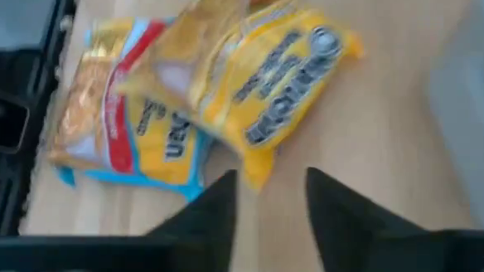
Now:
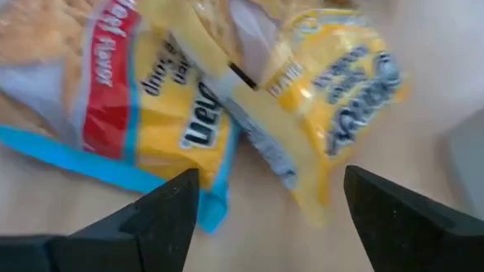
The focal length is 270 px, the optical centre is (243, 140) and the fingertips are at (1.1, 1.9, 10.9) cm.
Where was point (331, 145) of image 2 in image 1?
[262, 133]
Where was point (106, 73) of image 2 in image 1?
[114, 130]
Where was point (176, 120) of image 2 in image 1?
[158, 146]
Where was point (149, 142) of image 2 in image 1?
[146, 163]
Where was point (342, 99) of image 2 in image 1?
[275, 90]
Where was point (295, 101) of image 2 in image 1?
[213, 118]
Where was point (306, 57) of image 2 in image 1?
[229, 74]
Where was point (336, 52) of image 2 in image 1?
[262, 53]
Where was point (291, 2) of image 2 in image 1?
[216, 32]
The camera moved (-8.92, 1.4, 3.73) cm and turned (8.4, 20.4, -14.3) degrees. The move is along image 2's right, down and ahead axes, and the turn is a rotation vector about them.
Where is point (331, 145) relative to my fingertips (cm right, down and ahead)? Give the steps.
Match in image 1: (262, 133)
Lens distortion: small
With the camera's turn undone = (262, 133) rotated by (-8.4, -20.4, 14.3) degrees = (160, 166)
Shift in x = 160 − 331 = -171 px
Pixels from centre = 160 − 243 = -83 px
Depth = (focal length × move right − pixels from centre × move ahead) ÷ shift = (270 × (-8.92) − (-83) × 3.73) ÷ (-171) = (-2408.4 − (-309.59)) ÷ (-171) = -2098.81 ÷ (-171) = 12.3 cm
Right of the camera = (x − centre x) × depth ÷ focal length = (331 − 243) × 12.3 ÷ 270 = 4.0 cm
Down from the camera = (y − centre y) × depth ÷ focal length = (145 − 140) × 12.3 ÷ 270 = 0.2 cm
Offset = (right, down, depth) − fingertips = (4.0, 0.2, 12.3) − (1.1, 1.9, 10.9) = (2.9, -1.7, 1.4) cm
Is that point where the fingertips would close? no
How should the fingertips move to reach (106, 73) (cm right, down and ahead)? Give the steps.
Match in image 1: (114, 130)
Lens distortion: small
With the camera's turn undone = (114, 130) rotated by (-8.4, -20.4, 14.3) degrees = (-30, 117)
Shift in x = -30 − 106 = -136 px
Pixels from centre = -30 − 243 = -273 px
Depth = (focal length × move right − pixels from centre × move ahead) ÷ shift = (270 × (-8.92) − (-273) × 3.73) ÷ (-136) = (-2408.4 − (-1018.29)) ÷ (-136) = -1390.11 ÷ (-136) = 10.2 cm
Right of the camera = (x − centre x) × depth ÷ focal length = (106 − 243) × 10.2 ÷ 270 = -5.2 cm
Down from the camera = (y − centre y) × depth ÷ focal length = (73 − 140) × 10.2 ÷ 270 = -2.5 cm
Offset = (right, down, depth) − fingertips = (-5.2, -2.5, 10.2) − (1.1, 1.9, 10.9) = (-6.3, -4.4, -0.7) cm
Is that point where the fingertips would close? no
